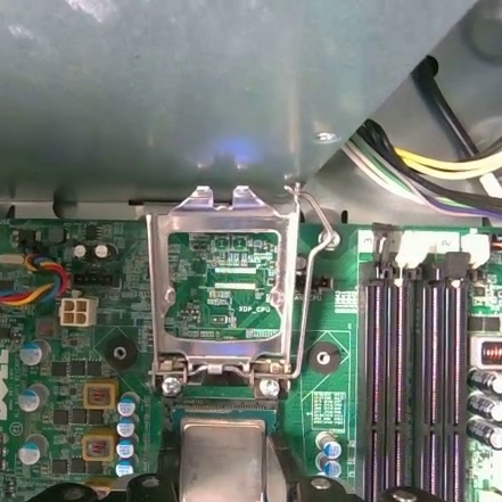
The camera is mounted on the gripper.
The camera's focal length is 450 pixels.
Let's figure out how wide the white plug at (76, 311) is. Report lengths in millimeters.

Around 13 mm

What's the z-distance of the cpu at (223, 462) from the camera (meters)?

Around 0.159 m

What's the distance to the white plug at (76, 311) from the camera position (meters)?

Around 0.157 m

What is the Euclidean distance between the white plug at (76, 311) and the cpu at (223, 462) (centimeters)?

Around 7.4 cm

